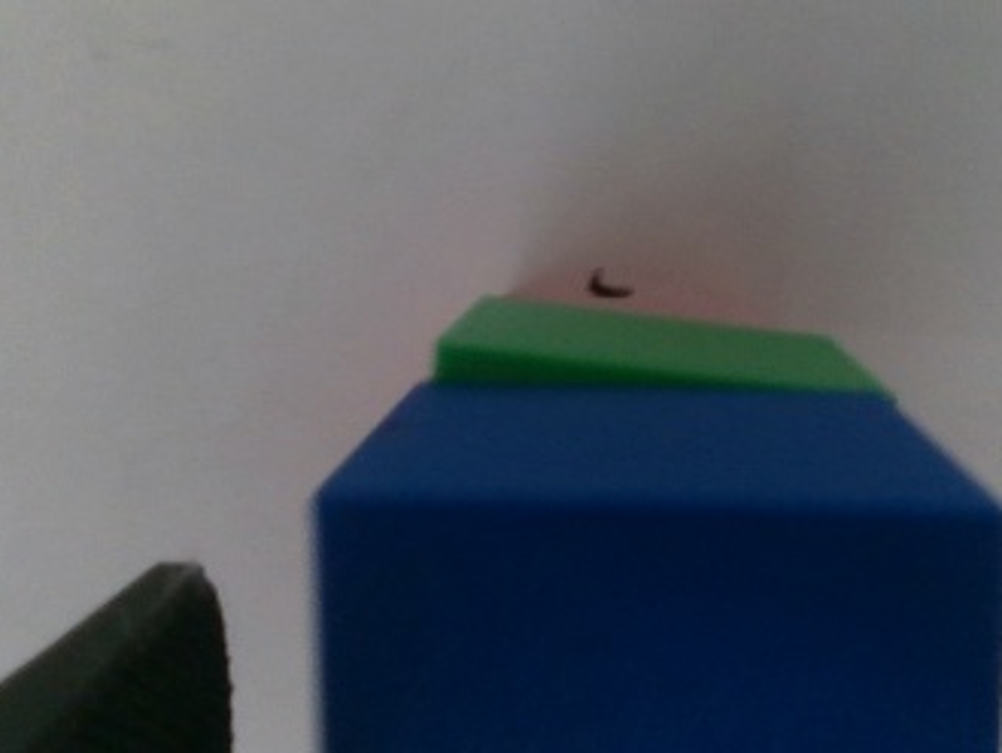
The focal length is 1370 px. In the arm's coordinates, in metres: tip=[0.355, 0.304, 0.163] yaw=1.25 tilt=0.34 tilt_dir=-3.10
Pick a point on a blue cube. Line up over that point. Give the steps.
Blue cube: pixel (663, 642)
Going straight down, the gripper lands at: (643, 658)
Offset right in the image ≈ 0.002 m
Offset up in the image ≈ 0.002 m
Image right, in the arm's axes = (cos(yaw), sin(yaw)) = (cos(1.25), sin(1.25)) = (0.315, 0.949)
Image up, in the arm's axes = (-sin(yaw), cos(yaw)) = (-0.949, 0.315)
Move = offset right × image right + offset up × image up = 0.002 × (0.315, 0.949) + 0.002 × (-0.949, 0.315) = (-0.001, 0.003) m
Goal = tip + move = (0.355, 0.304) + (-0.001, 0.003) = (0.354, 0.307) m
Distance to move = √((-0.001)² + 0.003²) = 0.003 m
Lined up before moving (within 0.02 m)? 0.003 < 0.02, so yes
